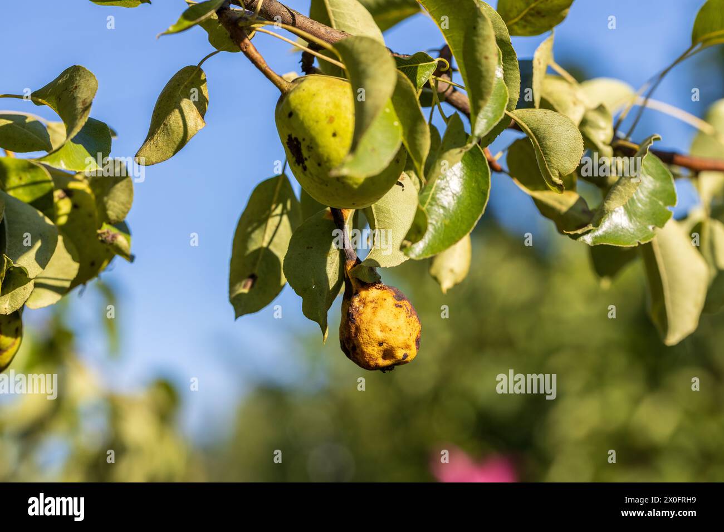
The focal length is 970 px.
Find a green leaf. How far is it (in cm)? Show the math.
Position in the image: (450, 195)
Opposite edges: (429, 256), (459, 117)
Size in pixels = sqrt((459 - 429)^2 + (256 - 117)^2) = 142 px
Physical size ≈ 6.2 cm
Depth = focal length * physical size / size in pixels = 970 * 6.2 / 142 = 42.4 cm
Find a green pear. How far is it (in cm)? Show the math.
Position in the image: (328, 142)
Opposite edges: (294, 80), (364, 206)
Size in pixels = sqrt((364 - 294)^2 + (206 - 80)^2) = 144 px
Physical size ≈ 6.2 cm
Depth = focal length * physical size / size in pixels = 970 * 6.2 / 144 = 41.8 cm
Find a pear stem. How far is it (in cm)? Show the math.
Position in the image: (251, 50)
Opposite edges: (219, 11), (286, 93)
Size in pixels = sqrt((286 - 219)^2 + (93 - 11)^2) = 106 px
Physical size ≈ 4.9 cm
Depth = focal length * physical size / size in pixels = 970 * 4.9 / 106 = 44.8 cm
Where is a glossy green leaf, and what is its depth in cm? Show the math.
Position in the image: (370, 106)
Opposite edges: (367, 37), (373, 175)
Size in pixels = sqrt((373 - 367)^2 + (175 - 37)^2) = 138 px
Physical size ≈ 5.2 cm
Depth = focal length * physical size / size in pixels = 970 * 5.2 / 138 = 36.6 cm
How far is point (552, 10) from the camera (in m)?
0.58
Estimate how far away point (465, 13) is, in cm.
42.3
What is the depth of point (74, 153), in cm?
49.3
